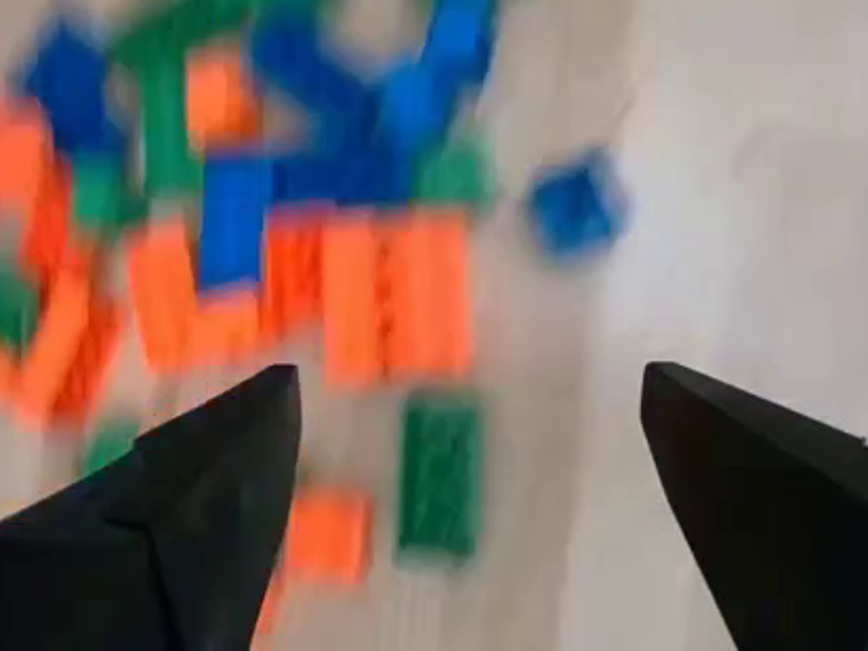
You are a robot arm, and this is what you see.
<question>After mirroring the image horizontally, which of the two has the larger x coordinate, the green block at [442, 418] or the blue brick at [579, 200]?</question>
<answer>the green block</answer>
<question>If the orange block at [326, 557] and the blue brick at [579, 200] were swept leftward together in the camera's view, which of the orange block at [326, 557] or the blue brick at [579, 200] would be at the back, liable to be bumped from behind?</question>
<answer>the blue brick</answer>
